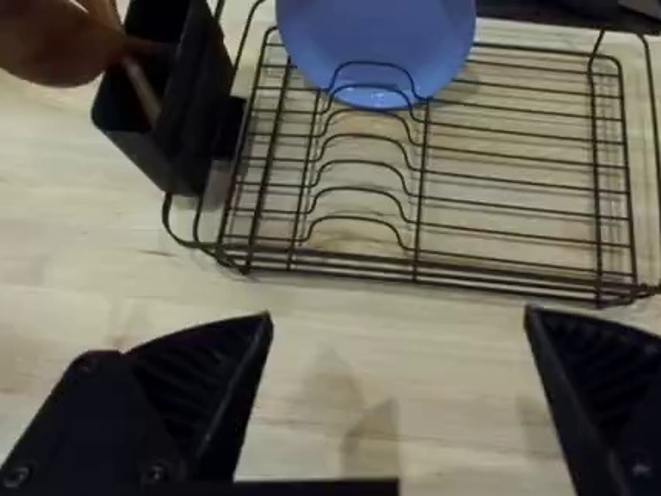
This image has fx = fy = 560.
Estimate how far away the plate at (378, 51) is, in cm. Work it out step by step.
Actual size ≈ 16.4 cm
Edge pixels: (290, 54), (467, 54)
Apparent size = 467 − 290 = 177 px
Depth = focal length × actual size / apparent size = 560 × 16.4 / 177 = 51.9 cm
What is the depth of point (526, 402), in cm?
46.6
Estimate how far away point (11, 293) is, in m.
0.491
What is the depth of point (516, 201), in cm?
53.4
